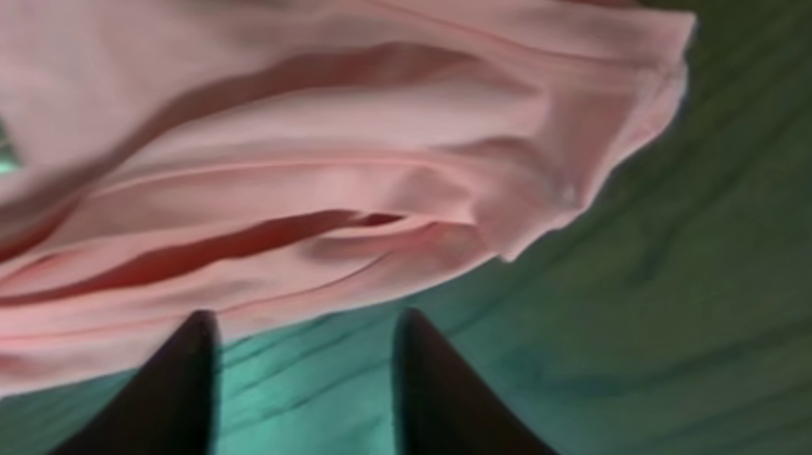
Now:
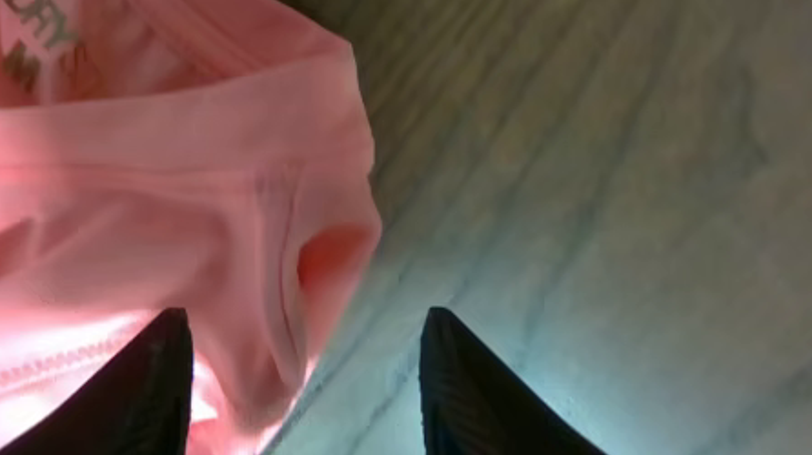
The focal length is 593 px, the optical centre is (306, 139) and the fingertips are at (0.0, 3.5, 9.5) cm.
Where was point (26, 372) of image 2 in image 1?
[365, 154]
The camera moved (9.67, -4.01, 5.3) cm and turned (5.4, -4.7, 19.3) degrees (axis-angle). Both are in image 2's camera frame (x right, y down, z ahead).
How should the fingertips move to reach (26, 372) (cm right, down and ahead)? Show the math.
Same point in image 1: (365, 154)
Lens distortion: small
Corrected for the turn = (365, 154) rotated by (-5.4, 4.7, -19.3) degrees = (425, 181)
Shift in x = 425 - 26 = 399 px
Pixels from centre = 425 - 306 = 119 px
Depth = (focal length * move right - pixels from centre * move ahead) / shift = (593 * 9.67 - 119 * 5.3) / 399 = (5734.31 - 630.7) / 399 = 5103.61 / 399 = 12.8 cm
Right of the camera = (x - centre x) * depth / focal length = (26 - 306) * 12.8 / 593 = -6.0 cm
Down from the camera = (y - centre y) * depth / focal length = (372 - 139) * 12.8 / 593 = 5.0 cm
From the fingertips = (right, down, depth) - fingertips = (-6.0, 5.0, 12.8) - (0.0, 3.5, 9.5) = (-6.0, 1.5, 3.3) cm
Would the fingertips close on that exact spot? no
